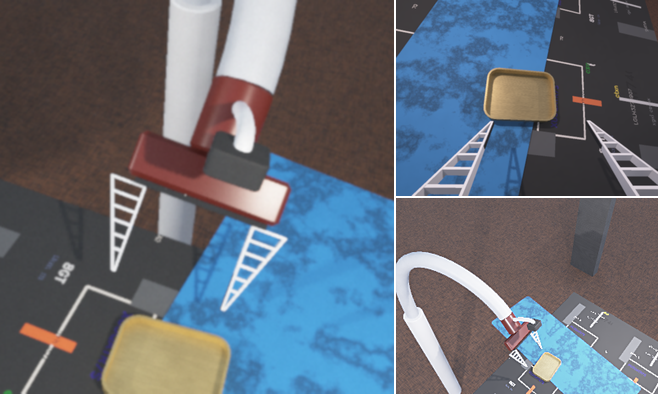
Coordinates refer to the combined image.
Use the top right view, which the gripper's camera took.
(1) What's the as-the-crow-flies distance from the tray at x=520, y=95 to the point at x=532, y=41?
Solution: Roughly 12.0 centimeters.
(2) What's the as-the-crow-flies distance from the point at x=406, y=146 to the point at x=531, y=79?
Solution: Roughly 20.1 centimeters.
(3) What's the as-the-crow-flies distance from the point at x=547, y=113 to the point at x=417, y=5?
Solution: Roughly 31.9 centimeters.
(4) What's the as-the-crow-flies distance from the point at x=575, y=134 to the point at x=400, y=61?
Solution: Roughly 30.6 centimeters.
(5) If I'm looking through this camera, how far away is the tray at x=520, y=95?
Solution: Roughly 21.5 centimeters.
